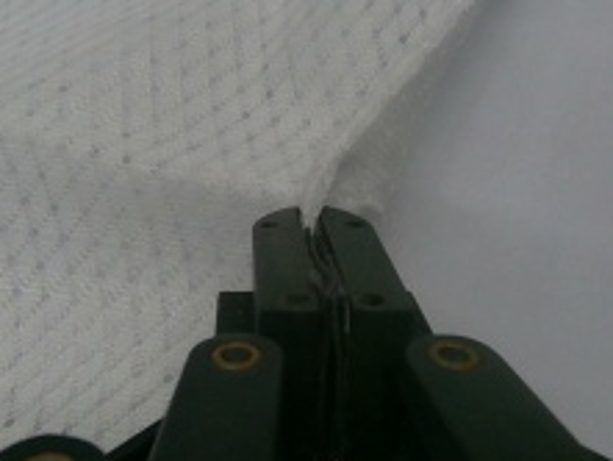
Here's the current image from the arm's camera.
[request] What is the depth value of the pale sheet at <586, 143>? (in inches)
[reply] About 5.9in from the camera.
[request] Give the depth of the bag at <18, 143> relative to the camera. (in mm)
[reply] Depth: 130mm.
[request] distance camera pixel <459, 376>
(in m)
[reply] The depth is 0.069m.
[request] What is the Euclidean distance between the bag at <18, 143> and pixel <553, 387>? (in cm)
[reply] Around 13.0cm.
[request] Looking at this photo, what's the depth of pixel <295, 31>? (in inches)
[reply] It's roughly 5.6in from the lens.
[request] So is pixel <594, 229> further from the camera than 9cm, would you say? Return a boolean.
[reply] True
